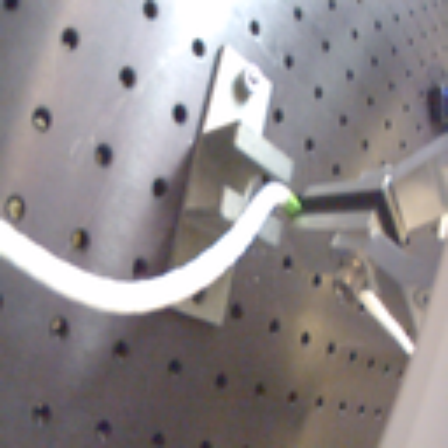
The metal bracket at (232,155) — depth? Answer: Looks like 134 mm.
